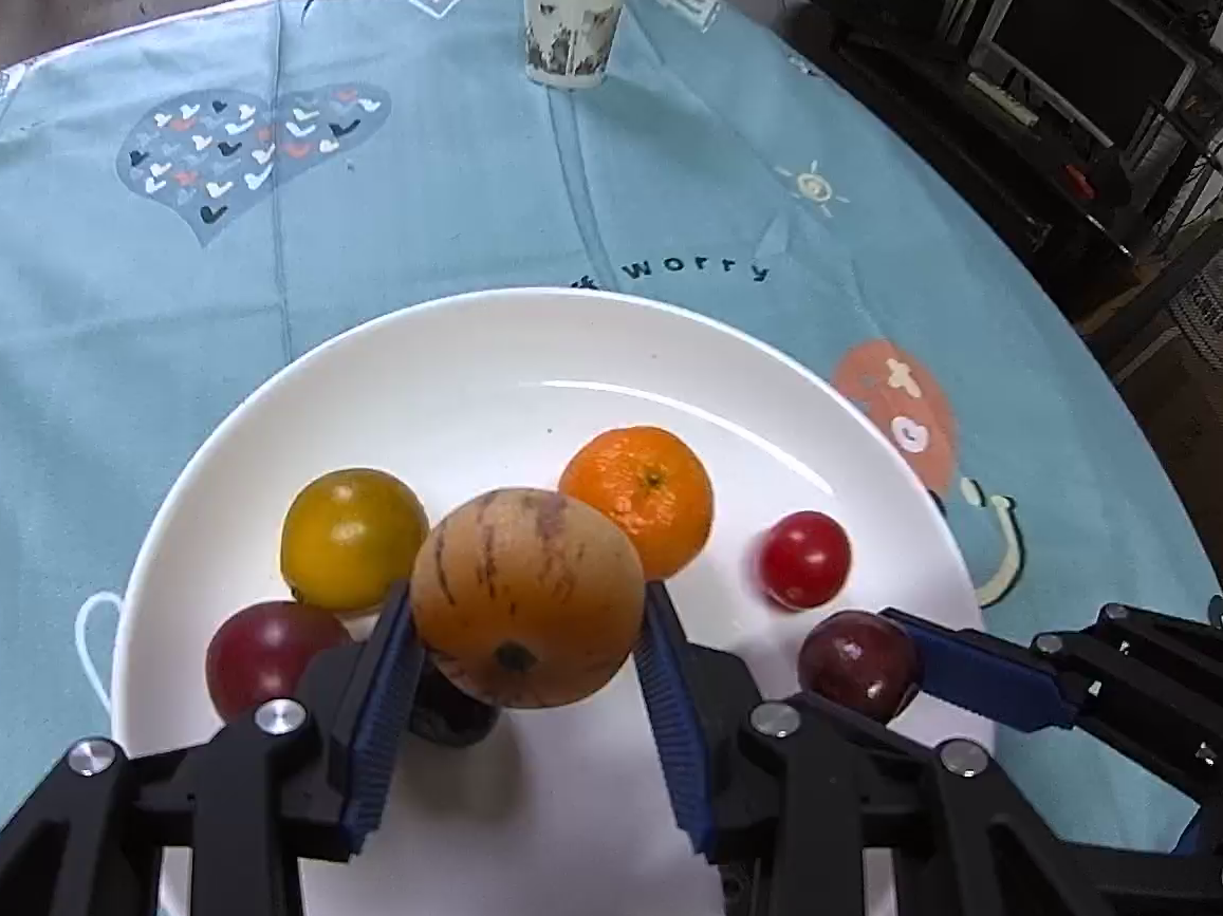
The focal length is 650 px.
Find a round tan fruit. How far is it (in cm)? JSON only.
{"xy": [526, 600], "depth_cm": 9.7}
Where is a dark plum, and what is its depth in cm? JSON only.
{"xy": [856, 666], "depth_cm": 11.6}
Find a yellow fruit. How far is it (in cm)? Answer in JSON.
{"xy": [352, 539], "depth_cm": 15.7}
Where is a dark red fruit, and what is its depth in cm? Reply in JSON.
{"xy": [267, 658], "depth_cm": 13.6}
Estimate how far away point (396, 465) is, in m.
0.204
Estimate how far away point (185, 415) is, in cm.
21.6
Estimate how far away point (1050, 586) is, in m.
0.208
